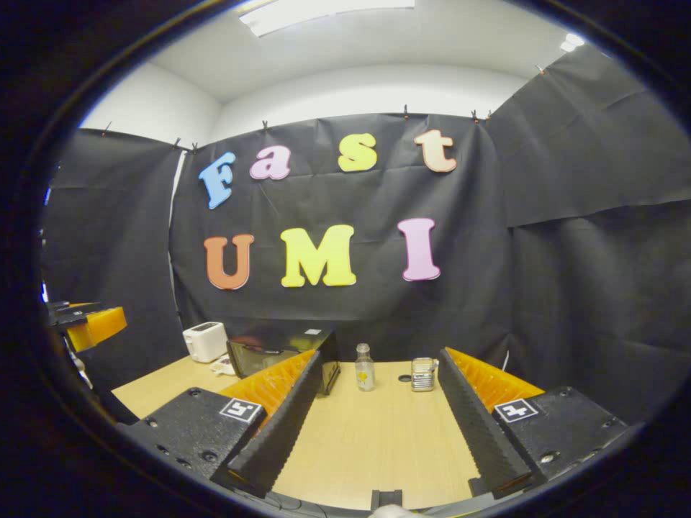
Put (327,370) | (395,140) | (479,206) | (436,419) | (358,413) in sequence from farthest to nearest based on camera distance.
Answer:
(395,140)
(479,206)
(327,370)
(358,413)
(436,419)

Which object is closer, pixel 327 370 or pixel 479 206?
pixel 327 370

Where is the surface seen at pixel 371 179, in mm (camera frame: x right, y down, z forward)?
(117, -435, 1038)

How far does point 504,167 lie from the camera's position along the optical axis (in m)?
0.804

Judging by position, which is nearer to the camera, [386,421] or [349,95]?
[386,421]

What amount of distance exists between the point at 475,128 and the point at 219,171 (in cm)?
154.0

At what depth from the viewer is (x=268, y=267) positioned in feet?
3.580

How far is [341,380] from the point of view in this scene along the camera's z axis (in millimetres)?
711

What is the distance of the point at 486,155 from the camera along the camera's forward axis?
902 millimetres

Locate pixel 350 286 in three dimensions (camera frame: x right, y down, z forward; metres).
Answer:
(0.022, 0.137, 0.992)

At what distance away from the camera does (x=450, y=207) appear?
2.998 ft

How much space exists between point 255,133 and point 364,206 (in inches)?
38.55

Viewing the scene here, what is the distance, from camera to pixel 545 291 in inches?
22.52

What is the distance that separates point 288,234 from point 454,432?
1.092 m

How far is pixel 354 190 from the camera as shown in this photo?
41.27 inches

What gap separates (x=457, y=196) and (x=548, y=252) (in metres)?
0.501

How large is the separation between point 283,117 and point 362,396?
1748 mm

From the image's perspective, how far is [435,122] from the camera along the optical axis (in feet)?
3.248

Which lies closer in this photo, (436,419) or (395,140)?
(436,419)

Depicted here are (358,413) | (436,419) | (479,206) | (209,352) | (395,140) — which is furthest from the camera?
(395,140)

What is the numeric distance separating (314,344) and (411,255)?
575 mm

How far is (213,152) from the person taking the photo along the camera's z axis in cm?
118.2

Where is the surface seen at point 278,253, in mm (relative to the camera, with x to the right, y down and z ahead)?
(-327, -31, 1087)
